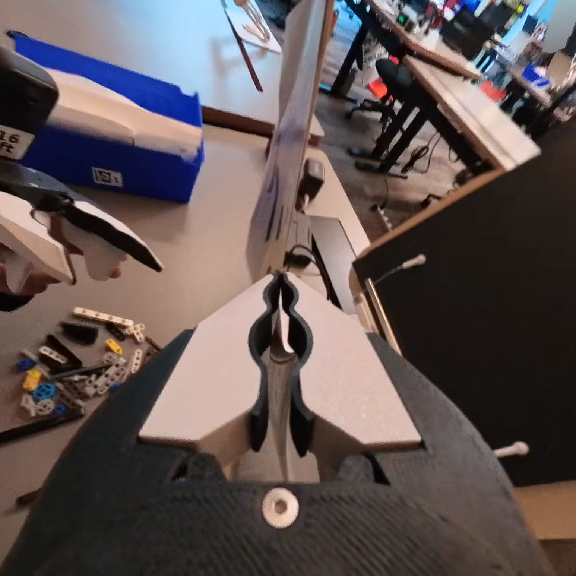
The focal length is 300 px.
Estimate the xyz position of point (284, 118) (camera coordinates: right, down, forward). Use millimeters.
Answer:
(-2, -85, 155)

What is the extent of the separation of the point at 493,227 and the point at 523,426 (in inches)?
7.92

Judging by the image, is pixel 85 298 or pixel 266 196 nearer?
pixel 266 196

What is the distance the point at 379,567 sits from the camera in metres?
0.042

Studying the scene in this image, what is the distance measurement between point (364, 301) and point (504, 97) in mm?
5186

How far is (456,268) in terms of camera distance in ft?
1.128

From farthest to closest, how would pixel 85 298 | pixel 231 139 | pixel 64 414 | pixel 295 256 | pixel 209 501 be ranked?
1. pixel 231 139
2. pixel 295 256
3. pixel 85 298
4. pixel 64 414
5. pixel 209 501

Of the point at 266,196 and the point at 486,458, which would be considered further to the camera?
the point at 266,196

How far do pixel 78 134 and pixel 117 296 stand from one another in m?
0.228

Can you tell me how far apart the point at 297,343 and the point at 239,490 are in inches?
2.31

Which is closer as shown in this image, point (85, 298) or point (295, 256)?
point (85, 298)

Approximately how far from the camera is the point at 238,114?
29.89 inches

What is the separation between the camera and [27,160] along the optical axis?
0.439 meters

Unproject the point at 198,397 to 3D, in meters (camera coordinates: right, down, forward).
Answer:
(-0.022, 0.027, 0.072)

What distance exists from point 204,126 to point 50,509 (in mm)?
809

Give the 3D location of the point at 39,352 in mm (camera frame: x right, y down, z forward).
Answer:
(-292, 76, 343)

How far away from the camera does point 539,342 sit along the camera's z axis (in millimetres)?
282

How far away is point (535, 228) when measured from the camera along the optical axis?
1.023 ft

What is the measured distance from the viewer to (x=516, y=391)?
0.921 ft

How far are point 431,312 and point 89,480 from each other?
0.355 m

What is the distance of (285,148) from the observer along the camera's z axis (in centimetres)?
15.5

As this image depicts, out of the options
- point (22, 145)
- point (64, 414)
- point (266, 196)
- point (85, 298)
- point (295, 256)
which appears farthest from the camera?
point (295, 256)

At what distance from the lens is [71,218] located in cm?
26.0
